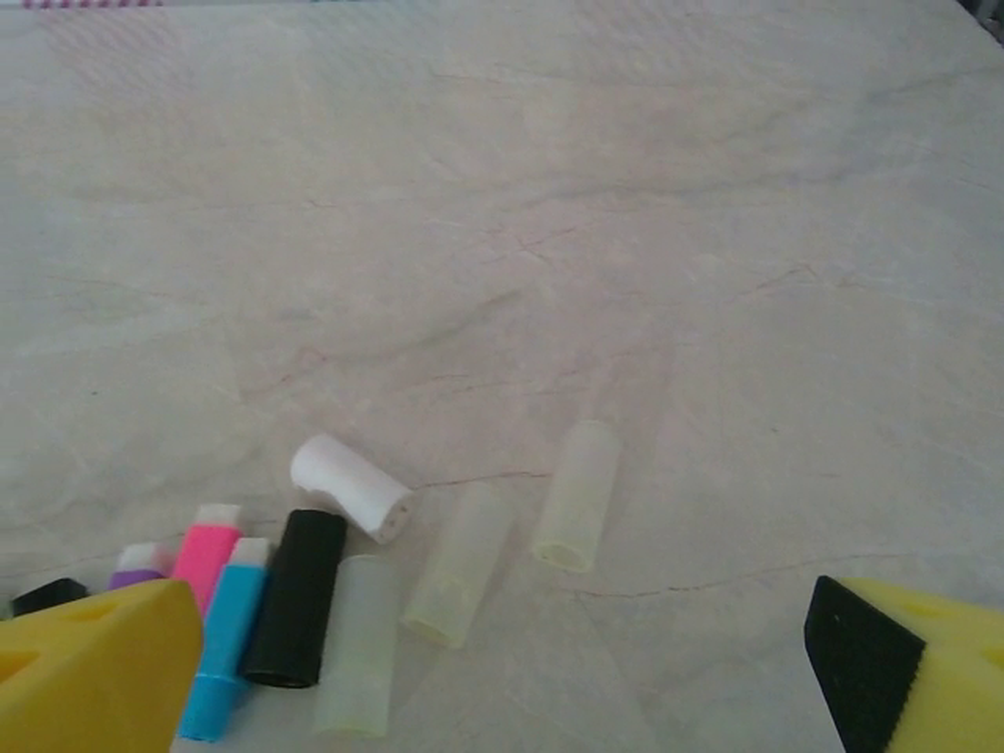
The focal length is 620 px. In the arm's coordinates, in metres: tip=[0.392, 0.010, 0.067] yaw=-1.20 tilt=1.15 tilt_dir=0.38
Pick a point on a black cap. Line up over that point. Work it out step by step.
Black cap: at (295, 596)
Spot straight below the gripper: (508, 695)
Offset right in the picture ≈ -0.048 m
Offset up in the picture ≈ 0.018 m
Picture right, in the arm's axes = (cos(yaw), sin(yaw)) = (cos(-1.20), sin(-1.20)) = (0.362, -0.932)
Picture up, in the arm's axes = (-sin(yaw), cos(yaw)) = (0.932, 0.362)
Move = offset right * picture right + offset up * picture up = -0.048 * (0.362, -0.932) + 0.018 * (0.932, 0.362) = (-0.001, 0.051) m
New position = tip + move = (0.392, 0.010) + (-0.001, 0.051) = (0.391, 0.061) m
Distance to move = sqrt((-0.001)^2 + 0.051^2) = 0.051 m
Lined up already (within 0.02 m)? 0.051 >= 0.02, so no
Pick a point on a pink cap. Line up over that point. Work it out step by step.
Pink cap: at (206, 557)
Spot straight below the gripper: (508, 695)
Offset right in the picture ≈ -0.071 m
Offset up in the picture ≈ 0.028 m
Picture right, in the arm's axes = (cos(yaw), sin(yaw)) = (cos(-1.20), sin(-1.20)) = (0.362, -0.932)
Picture up, in the arm's axes = (-sin(yaw), cos(yaw)) = (0.932, 0.362)
Move = offset right * picture right + offset up * picture up = -0.071 * (0.362, -0.932) + 0.028 * (0.932, 0.362) = (0.000, 0.076) m
New position = tip + move = (0.392, 0.010) + (0.000, 0.076) = (0.392, 0.086) m
Distance to move = sqrt(0.000^2 + 0.076^2) = 0.076 m
Lined up already (within 0.02 m)? 0.076 >= 0.02, so no
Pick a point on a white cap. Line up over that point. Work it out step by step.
White cap: at (350, 487)
Spot straight below the gripper: (508, 695)
Offset right in the picture ≈ -0.038 m
Offset up in the picture ≈ 0.045 m
Picture right, in the arm's axes = (cos(yaw), sin(yaw)) = (cos(-1.20), sin(-1.20)) = (0.362, -0.932)
Picture up, in the arm's axes = (-sin(yaw), cos(yaw)) = (0.932, 0.362)
Move = offset right * picture right + offset up * picture up = -0.038 * (0.362, -0.932) + 0.045 * (0.932, 0.362) = (0.028, 0.052) m
New position = tip + move = (0.392, 0.010) + (0.028, 0.052) = (0.420, 0.062) m
Distance to move = sqrt(0.028^2 + 0.052^2) = 0.059 m
Lined up already (within 0.02 m)? 0.059 >= 0.02, so no
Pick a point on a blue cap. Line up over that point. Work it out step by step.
Blue cap: at (228, 628)
Spot straight below the gripper: (508, 695)
Offset right in the picture ≈ -0.060 m
Offset up in the picture ≈ 0.011 m
Picture right, in the arm's axes = (cos(yaw), sin(yaw)) = (cos(-1.20), sin(-1.20)) = (0.362, -0.932)
Picture up, in the arm's axes = (-sin(yaw), cos(yaw)) = (0.932, 0.362)
Move = offset right * picture right + offset up * picture up = -0.060 * (0.362, -0.932) + 0.011 * (0.932, 0.362) = (-0.011, 0.060) m
New position = tip + move = (0.392, 0.010) + (-0.011, 0.060) = (0.381, 0.070) m
Distance to move = sqrt((-0.011)^2 + 0.060^2) = 0.061 m
Lined up already (within 0.02 m)? 0.061 >= 0.02, so no
